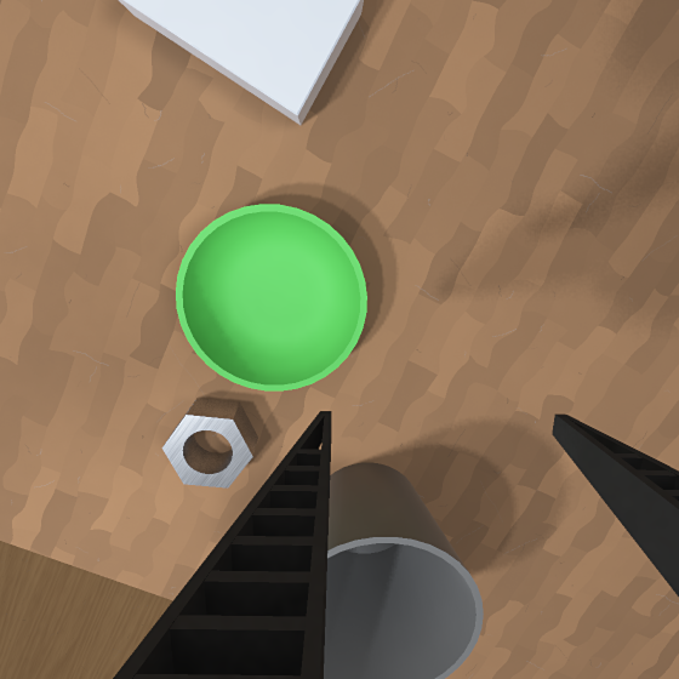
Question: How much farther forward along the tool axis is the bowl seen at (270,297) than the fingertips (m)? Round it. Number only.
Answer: 0.11

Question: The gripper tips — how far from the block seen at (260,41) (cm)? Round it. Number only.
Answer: 15

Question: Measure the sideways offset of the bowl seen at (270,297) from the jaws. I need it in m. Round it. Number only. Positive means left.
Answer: 0.06

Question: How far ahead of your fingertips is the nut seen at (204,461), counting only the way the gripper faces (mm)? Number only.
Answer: 105

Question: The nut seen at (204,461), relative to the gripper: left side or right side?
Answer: left

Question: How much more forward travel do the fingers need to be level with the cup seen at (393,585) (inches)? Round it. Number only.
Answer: 4

